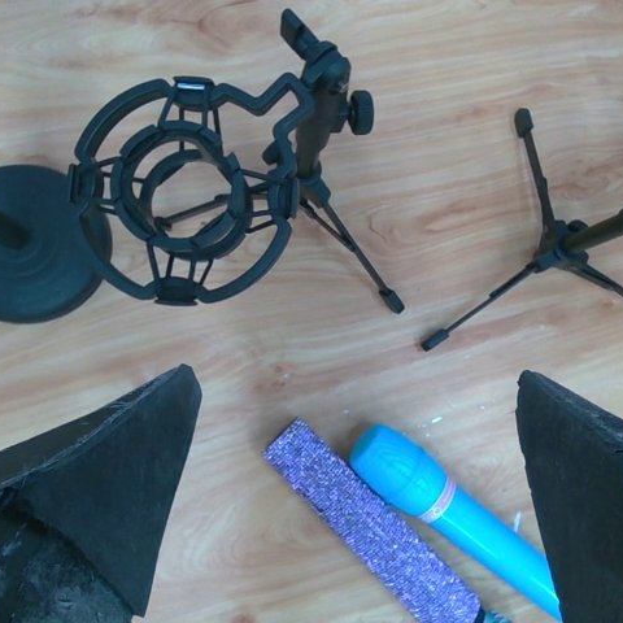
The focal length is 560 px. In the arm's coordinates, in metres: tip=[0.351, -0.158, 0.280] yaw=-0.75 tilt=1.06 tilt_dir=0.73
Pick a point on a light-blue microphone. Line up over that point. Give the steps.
Light-blue microphone: pixel (392, 464)
Where the gripper would land: (296, 399)
Offset right in the picture ≈ 0.064 m
Offset up in the picture ≈ -0.043 m
Picture right, in the arm's axes = (cos(yaw), sin(yaw)) = (cos(-0.75), sin(-0.75)) = (0.732, -0.682)
Picture up, in the arm's axes = (-sin(yaw), cos(yaw)) = (0.682, 0.732)
Move = offset right × picture right + offset up × picture up = 0.064 × (0.732, -0.682) + (-0.043) × (0.682, 0.732) = (0.018, -0.075) m
Target = tip + move = (0.351, -0.158) + (0.018, -0.075) = (0.369, -0.233) m
Length of the move = √(0.018² + (-0.075)²) = 0.077 m
Lined up to begin with (within 0.02 m)? 0.077 ≥ 0.02, so no
